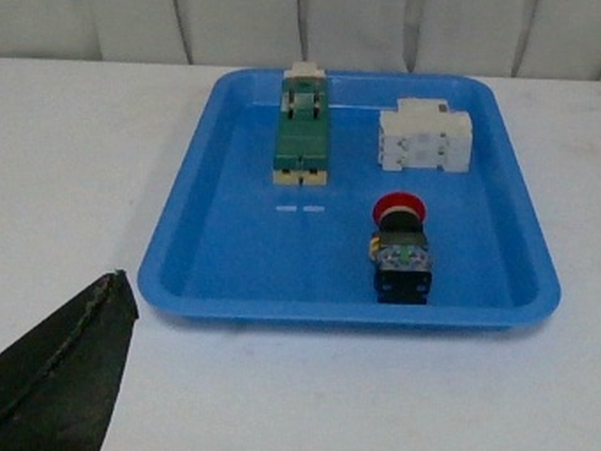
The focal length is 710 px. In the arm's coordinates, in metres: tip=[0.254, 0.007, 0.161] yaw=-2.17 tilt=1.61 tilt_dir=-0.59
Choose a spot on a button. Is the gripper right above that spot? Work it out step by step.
Button: pixel (399, 247)
Spot straight below the gripper: below the picture
Gap right in the picture ≈ 0.033 m
Gap up in the picture ≈ 0.290 m
Picture right, in the arm's axes = (cos(yaw), sin(yaw)) = (cos(-2.17), sin(-2.17)) = (-0.564, -0.826)
Picture up, in the arm's axes = (-sin(yaw), cos(yaw)) = (0.826, -0.564)
Move = gap right * picture right + gap up * picture up = 0.033 * (-0.564, -0.826) + 0.290 * (0.826, -0.564) = (0.221, -0.191) m
Goal = tip + move = (0.254, 0.007) + (0.221, -0.191) = (0.475, -0.184) m
Distance to move = sqrt(0.221^2 + (-0.191)^2) = 0.292 m
Lined up (within 0.02 m)? 0.292 >= 0.02, so no
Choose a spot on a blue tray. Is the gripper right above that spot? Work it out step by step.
Blue tray: pixel (240, 261)
Spot straight below the gripper: below the picture
Gap right in the picture ≈ -0.073 m
Gap up in the picture ≈ 0.313 m
Picture right, in the arm's axes = (cos(yaw), sin(yaw)) = (cos(-2.17), sin(-2.17)) = (-0.564, -0.826)
Picture up, in the arm's axes = (-sin(yaw), cos(yaw)) = (0.826, -0.564)
Move = gap right * picture right + gap up * picture up = -0.073 * (-0.564, -0.826) + 0.313 * (0.826, -0.564) = (0.300, -0.116) m
Goal = tip + move = (0.254, 0.007) + (0.300, -0.116) = (0.554, -0.109) m
Distance to move = sqrt(0.300^2 + (-0.116)^2) = 0.322 m
Lined up (within 0.02 m)? 0.322 >= 0.02, so no
